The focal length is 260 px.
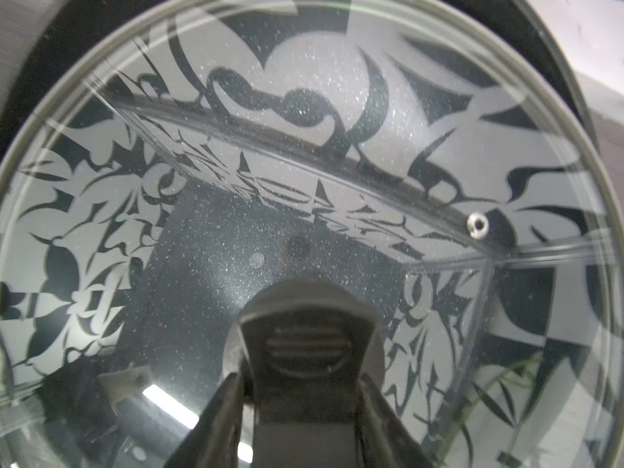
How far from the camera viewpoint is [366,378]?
0.078 meters

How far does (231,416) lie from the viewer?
0.072 meters

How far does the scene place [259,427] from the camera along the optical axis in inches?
2.86

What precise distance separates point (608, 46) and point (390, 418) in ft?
0.908

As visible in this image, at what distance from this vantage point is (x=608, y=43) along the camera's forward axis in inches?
7.37

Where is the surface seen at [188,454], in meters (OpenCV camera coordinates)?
(-0.026, 0.043, 0.054)

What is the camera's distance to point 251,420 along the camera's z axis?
8.6 cm

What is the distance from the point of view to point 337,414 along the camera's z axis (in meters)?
0.073

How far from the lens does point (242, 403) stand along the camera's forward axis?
0.272 ft

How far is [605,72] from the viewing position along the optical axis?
0.202 metres

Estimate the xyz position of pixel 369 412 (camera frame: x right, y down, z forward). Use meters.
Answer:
(0.015, 0.044, 0.070)

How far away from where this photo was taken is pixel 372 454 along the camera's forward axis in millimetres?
61

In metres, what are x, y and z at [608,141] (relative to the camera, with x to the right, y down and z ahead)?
(0.234, -0.068, 0.213)
